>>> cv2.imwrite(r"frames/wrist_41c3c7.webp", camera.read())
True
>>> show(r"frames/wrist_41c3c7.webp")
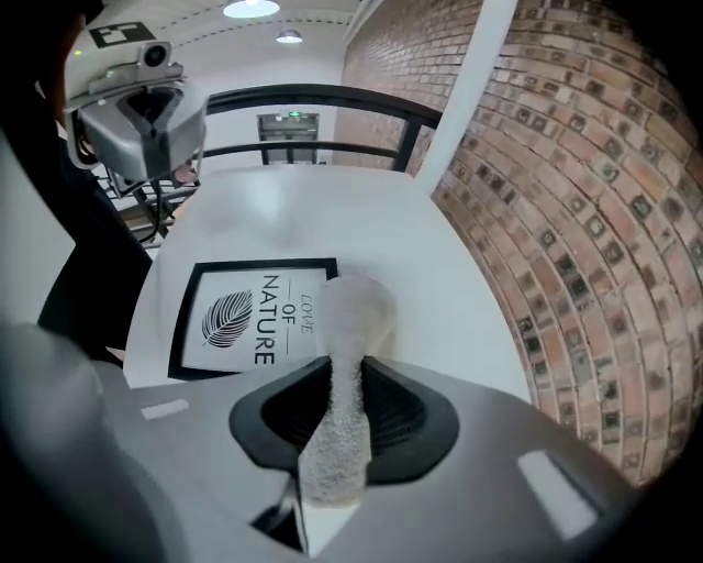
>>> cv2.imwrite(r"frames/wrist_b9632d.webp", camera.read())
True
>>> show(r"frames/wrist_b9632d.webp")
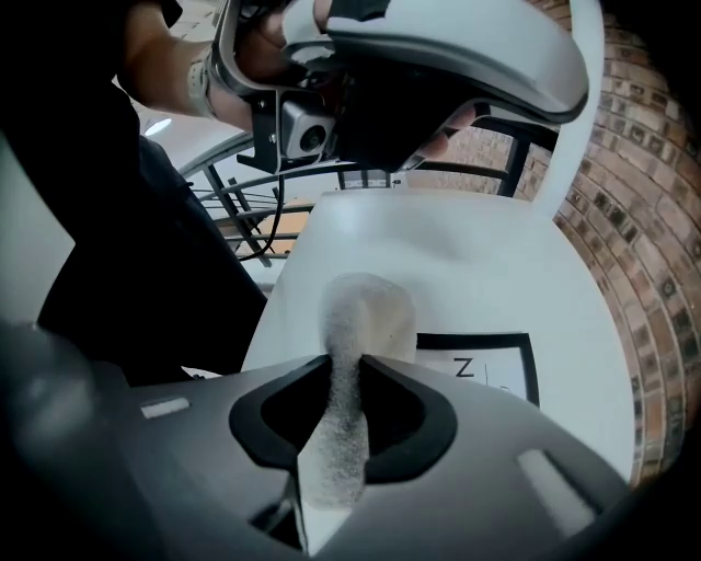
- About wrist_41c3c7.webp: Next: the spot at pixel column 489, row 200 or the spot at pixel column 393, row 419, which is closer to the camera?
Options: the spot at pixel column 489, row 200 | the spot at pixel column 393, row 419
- the spot at pixel column 393, row 419
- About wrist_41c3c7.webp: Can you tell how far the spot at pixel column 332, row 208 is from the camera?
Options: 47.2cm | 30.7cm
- 30.7cm
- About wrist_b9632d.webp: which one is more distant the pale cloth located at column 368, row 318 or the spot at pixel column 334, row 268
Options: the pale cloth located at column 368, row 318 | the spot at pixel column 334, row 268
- the spot at pixel column 334, row 268
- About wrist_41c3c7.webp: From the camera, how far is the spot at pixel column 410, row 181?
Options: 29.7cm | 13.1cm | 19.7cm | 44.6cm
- 44.6cm
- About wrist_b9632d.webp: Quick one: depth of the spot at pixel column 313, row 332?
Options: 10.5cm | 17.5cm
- 17.5cm
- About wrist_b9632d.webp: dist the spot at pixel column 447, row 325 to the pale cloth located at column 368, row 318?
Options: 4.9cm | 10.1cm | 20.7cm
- 10.1cm
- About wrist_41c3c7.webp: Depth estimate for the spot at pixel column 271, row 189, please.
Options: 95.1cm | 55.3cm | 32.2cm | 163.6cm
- 32.2cm
